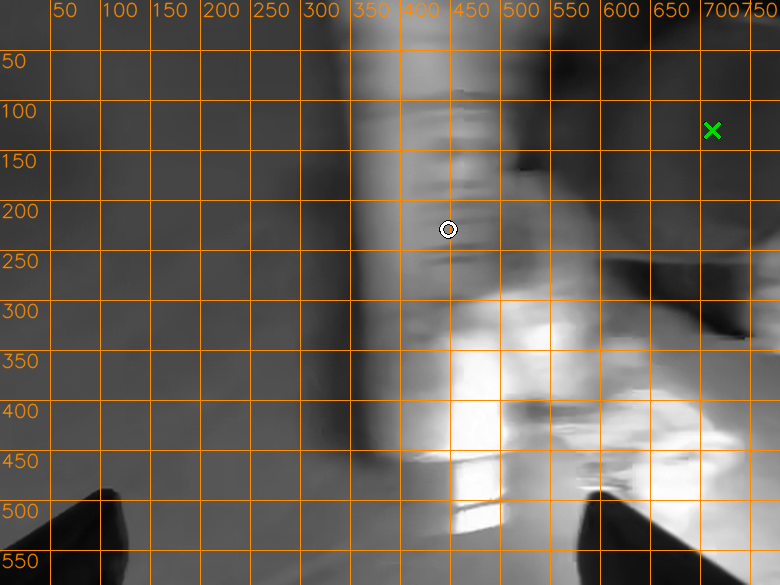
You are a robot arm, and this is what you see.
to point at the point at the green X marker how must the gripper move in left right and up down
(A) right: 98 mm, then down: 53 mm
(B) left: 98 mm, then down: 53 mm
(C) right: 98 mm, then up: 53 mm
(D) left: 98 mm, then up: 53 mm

C

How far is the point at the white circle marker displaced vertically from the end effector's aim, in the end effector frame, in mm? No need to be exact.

Up: 19 mm.

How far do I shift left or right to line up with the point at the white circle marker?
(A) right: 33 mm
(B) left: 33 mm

A

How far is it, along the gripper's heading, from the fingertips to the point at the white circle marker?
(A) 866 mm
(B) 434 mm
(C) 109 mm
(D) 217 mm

C

